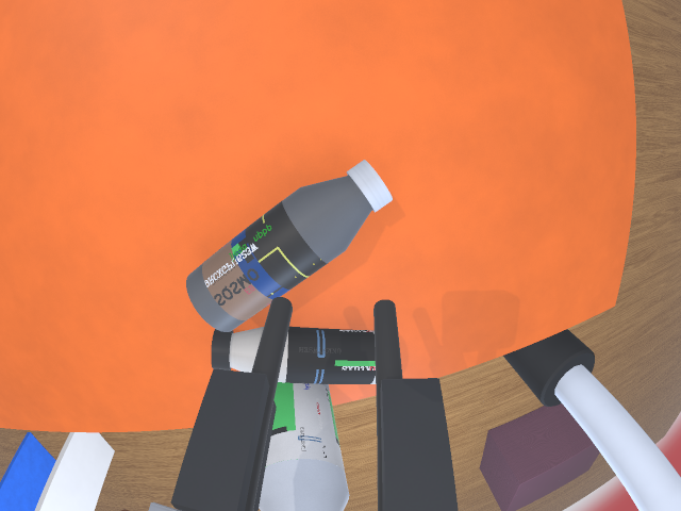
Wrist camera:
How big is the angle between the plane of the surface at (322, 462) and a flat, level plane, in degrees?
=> 89
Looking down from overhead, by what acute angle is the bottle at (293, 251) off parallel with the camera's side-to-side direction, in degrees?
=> 35
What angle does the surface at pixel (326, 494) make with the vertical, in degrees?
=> 30
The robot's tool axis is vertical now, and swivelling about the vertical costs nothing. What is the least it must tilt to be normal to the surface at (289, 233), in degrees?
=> 26
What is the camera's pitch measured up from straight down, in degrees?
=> 24
